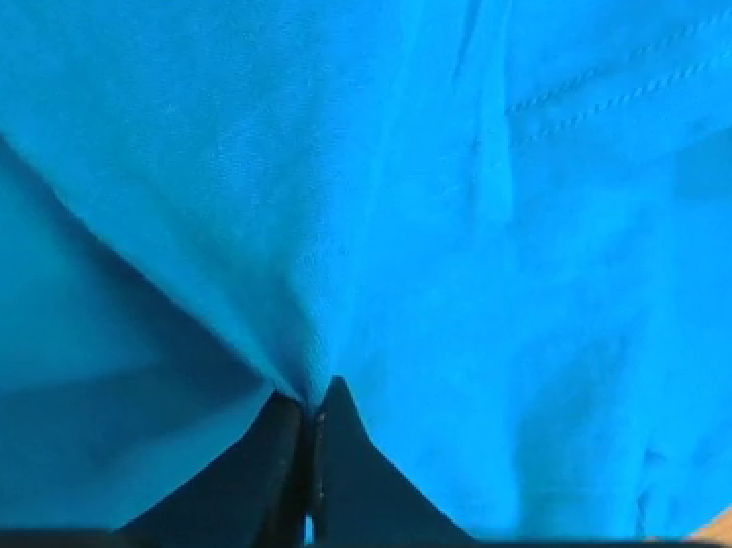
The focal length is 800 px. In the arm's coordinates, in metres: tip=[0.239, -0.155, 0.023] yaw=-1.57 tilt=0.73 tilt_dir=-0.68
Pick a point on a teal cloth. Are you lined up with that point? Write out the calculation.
Teal cloth: at (117, 119)
Spot straight below the gripper: (290, 361)
Gap right in the picture ≈ -0.029 m
Gap up in the picture ≈ 0.049 m
Picture right, in the arm's axes = (cos(yaw), sin(yaw)) = (cos(-1.57), sin(-1.57)) = (0.001, -1.000)
Picture up, in the arm's axes = (-sin(yaw), cos(yaw)) = (1.000, 0.001)
Move = gap right × picture right + gap up × picture up = -0.029 × (0.001, -1.000) + 0.049 × (1.000, 0.001) = (0.049, 0.029) m
Target = tip + move = (0.239, -0.155) + (0.049, 0.029) = (0.288, -0.126) m
Length of the move = √(0.049² + 0.029²) = 0.057 m
Lined up (within 0.02 m)? 0.057 ≥ 0.02, so no
